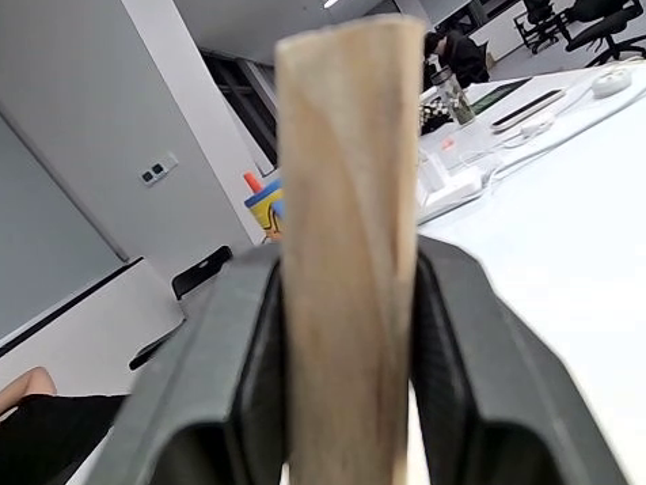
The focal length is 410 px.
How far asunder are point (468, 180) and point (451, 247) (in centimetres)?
63.5

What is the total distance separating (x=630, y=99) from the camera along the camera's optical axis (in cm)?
60.0

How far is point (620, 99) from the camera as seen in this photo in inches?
24.62

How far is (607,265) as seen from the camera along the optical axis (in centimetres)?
32.6

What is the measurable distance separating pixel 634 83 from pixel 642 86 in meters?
0.04

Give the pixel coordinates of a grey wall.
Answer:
(25, 127)

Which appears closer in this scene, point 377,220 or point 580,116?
point 377,220

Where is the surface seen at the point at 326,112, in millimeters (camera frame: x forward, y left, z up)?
(66, -1, 21)

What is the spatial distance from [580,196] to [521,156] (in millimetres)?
243

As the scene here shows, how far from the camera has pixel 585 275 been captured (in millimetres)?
333

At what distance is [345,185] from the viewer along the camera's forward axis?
6.7cm

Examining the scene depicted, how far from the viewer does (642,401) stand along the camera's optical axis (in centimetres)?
21.6

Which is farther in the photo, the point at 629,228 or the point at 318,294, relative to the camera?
the point at 629,228

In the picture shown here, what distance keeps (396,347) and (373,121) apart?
3.8 centimetres

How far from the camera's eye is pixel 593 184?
1.491 ft

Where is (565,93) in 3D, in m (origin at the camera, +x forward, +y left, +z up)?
(0.849, -0.514, 0.317)

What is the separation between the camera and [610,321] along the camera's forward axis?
0.28 meters

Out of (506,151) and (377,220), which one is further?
(506,151)
